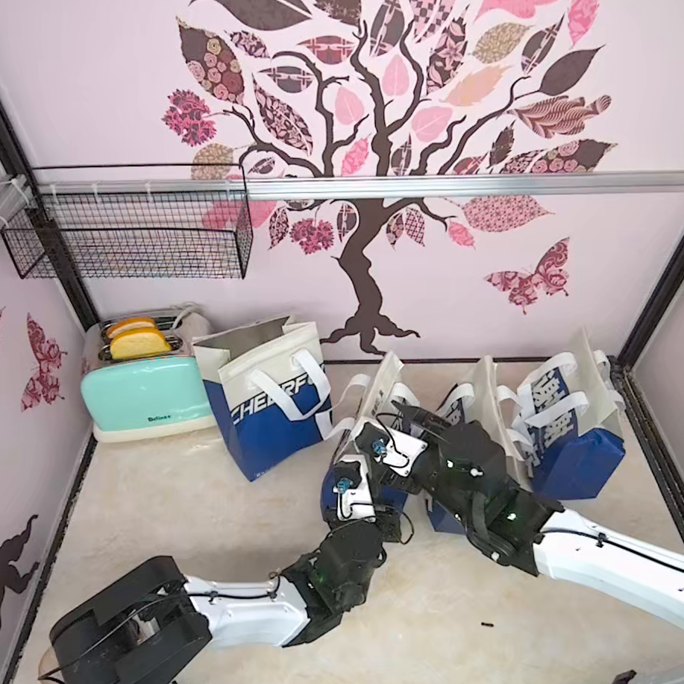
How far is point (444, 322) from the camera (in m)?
1.207
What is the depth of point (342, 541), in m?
0.630
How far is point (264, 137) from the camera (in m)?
0.896
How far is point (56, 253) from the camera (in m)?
1.020
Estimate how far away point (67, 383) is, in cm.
105.5
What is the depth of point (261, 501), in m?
1.014
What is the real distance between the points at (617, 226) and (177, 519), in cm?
99.6
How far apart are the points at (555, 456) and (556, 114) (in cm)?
55.8
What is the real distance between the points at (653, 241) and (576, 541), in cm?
78.5
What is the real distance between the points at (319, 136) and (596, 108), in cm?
44.6
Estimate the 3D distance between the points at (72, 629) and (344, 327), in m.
0.870
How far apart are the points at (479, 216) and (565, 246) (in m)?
0.189
